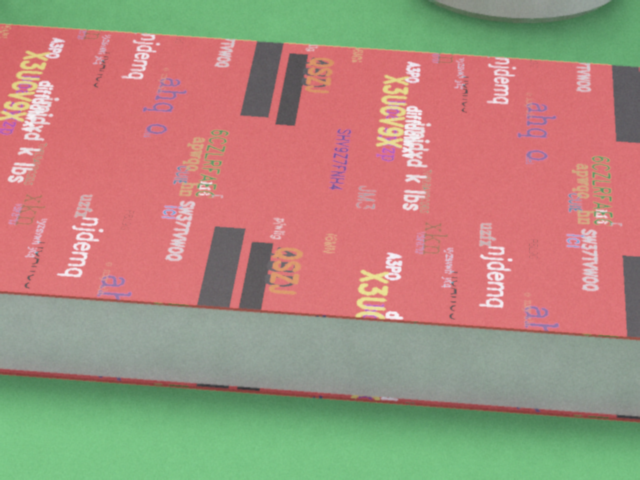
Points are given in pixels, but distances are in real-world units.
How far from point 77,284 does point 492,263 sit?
11.7cm

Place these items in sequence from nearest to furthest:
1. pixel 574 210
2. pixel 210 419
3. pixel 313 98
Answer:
1. pixel 210 419
2. pixel 574 210
3. pixel 313 98

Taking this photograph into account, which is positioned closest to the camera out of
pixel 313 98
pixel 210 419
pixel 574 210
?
pixel 210 419

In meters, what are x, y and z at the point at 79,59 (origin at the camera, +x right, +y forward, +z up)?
(-0.078, 0.750, 0.058)

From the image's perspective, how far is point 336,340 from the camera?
2.086ft

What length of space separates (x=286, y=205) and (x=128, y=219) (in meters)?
0.047

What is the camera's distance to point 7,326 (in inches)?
25.28

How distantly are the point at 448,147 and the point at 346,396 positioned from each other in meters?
0.102

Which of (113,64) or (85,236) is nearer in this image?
(85,236)

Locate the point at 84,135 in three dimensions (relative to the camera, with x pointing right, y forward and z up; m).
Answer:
(-0.072, 0.708, 0.032)

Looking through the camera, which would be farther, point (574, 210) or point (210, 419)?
point (574, 210)

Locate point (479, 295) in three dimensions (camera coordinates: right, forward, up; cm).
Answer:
(4.4, 64.0, -1.5)

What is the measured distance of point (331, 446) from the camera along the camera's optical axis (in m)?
0.626

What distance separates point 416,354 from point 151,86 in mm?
151

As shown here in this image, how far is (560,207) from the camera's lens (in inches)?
26.83

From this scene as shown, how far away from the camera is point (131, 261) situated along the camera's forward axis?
649 millimetres

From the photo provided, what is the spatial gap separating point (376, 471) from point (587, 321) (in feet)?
0.234

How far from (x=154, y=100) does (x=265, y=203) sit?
0.070m

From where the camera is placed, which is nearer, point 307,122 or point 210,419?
point 210,419

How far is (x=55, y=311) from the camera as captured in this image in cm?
63.8

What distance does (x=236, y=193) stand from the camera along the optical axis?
0.682 metres

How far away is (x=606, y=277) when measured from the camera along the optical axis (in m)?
0.650

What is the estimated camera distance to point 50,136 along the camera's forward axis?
27.83 inches
